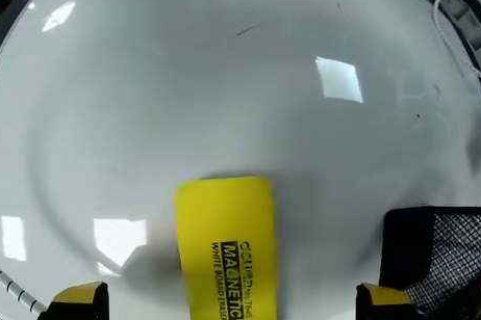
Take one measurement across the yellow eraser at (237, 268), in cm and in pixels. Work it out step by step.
Real span ≈ 4.8 cm
Opposite edges: (182, 271), (275, 267)
Span in the image = √((275 − 182)² + (271 − 267)²) = 93 px
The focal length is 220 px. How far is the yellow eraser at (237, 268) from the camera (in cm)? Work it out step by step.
Depth = focal length × real span / span in the image = 220 × 4.8 / 93 = 11.4 cm
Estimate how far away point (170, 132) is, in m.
0.13
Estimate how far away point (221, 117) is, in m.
0.14
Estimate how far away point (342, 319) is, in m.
0.14
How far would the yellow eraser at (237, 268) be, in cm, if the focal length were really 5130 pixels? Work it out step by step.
Depth = focal length × real span / span in the image = 5130 × 4.8 / 93 = 264.8 cm
